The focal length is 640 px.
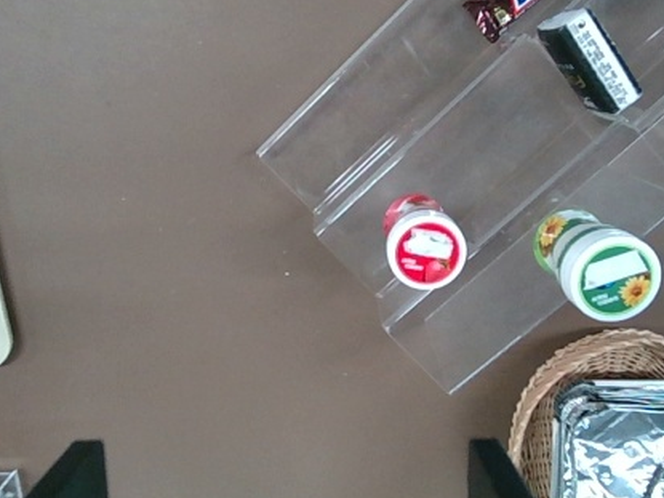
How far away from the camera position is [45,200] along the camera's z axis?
23.50 inches

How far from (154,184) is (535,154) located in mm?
350

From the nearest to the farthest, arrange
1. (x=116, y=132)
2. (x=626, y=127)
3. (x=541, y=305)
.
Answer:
(x=626, y=127)
(x=541, y=305)
(x=116, y=132)

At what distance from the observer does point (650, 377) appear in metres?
0.612

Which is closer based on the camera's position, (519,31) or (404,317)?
(519,31)

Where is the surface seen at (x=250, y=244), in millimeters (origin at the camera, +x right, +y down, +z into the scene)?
(-77, -5, 602)

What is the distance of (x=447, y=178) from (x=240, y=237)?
19.9 centimetres

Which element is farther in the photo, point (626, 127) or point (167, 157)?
point (167, 157)

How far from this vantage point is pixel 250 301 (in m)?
0.618

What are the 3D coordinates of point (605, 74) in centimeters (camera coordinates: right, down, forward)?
(18.1, -11.6, 41.9)

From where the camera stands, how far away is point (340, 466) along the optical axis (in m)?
0.667

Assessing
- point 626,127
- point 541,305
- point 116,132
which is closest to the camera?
point 626,127

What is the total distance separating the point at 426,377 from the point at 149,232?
30.4cm

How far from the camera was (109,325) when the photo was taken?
2.072 ft

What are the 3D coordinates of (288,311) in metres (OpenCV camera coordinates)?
(-0.042, 0.060, 0.620)

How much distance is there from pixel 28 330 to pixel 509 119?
50.5cm

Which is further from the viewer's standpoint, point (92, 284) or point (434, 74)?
point (92, 284)

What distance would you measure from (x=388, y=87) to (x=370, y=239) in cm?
13.5

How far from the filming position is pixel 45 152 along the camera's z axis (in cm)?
58.4

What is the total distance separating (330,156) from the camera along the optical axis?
1.887 ft

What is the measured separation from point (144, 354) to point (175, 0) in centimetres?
33.8

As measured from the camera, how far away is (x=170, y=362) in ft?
2.104

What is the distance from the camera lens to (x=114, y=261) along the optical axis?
61.1 cm
